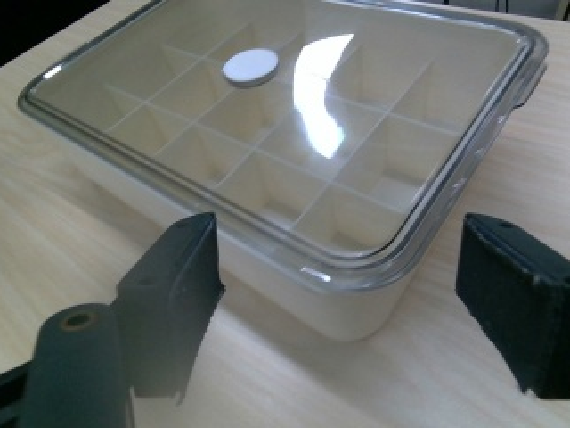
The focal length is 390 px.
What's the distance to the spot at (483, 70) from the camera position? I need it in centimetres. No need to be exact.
24
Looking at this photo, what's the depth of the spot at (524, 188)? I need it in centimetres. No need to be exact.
24
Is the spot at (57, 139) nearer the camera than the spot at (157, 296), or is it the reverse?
spot at (157, 296)
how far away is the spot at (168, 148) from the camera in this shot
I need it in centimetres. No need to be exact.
26
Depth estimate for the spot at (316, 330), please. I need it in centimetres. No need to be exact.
21
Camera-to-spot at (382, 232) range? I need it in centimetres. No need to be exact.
21
